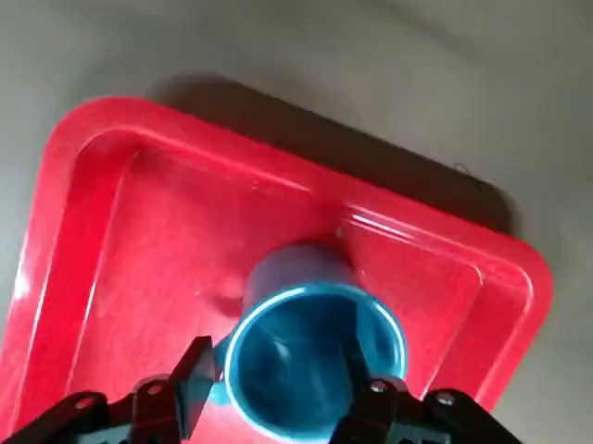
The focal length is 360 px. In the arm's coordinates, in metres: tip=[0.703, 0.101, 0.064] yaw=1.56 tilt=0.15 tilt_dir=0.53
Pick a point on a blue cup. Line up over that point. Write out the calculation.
Blue cup: at (287, 381)
Where the gripper would land: (276, 302)
Gap right in the picture ≈ 0.004 m
Gap up in the picture ≈ -0.027 m
Picture right, in the arm's axes = (cos(yaw), sin(yaw)) = (cos(1.56), sin(1.56)) = (0.011, 1.000)
Picture up, in the arm's axes = (-sin(yaw), cos(yaw)) = (-1.000, 0.011)
Move = gap right · picture right + gap up · picture up = 0.004 · (0.011, 1.000) + (-0.027) · (-1.000, 0.011) = (0.027, 0.004) m
Goal = tip + move = (0.703, 0.101) + (0.027, 0.004) = (0.730, 0.105) m
Length of the move = √(0.027² + 0.004²) = 0.027 m
Already lined up (within 0.02 m)? 0.027 ≥ 0.02, so no
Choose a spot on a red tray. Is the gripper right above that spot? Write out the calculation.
Red tray: at (159, 205)
Where the gripper would land: (276, 302)
Gap right in the picture ≈ -0.061 m
Gap up in the picture ≈ 0.054 m
Picture right, in the arm's axes = (cos(yaw), sin(yaw)) = (cos(1.56), sin(1.56)) = (0.011, 1.000)
Picture up, in the arm's axes = (-sin(yaw), cos(yaw)) = (-1.000, 0.011)
Move = gap right · picture right + gap up · picture up = -0.061 · (0.011, 1.000) + 0.054 · (-1.000, 0.011) = (-0.055, -0.060) m
Goal = tip + move = (0.703, 0.101) + (-0.055, -0.060) = (0.648, 0.041) m
Length of the move = √((-0.055)² + (-0.060)²) = 0.081 m
Lined up (within 0.02 m)? 0.081 ≥ 0.02, so no
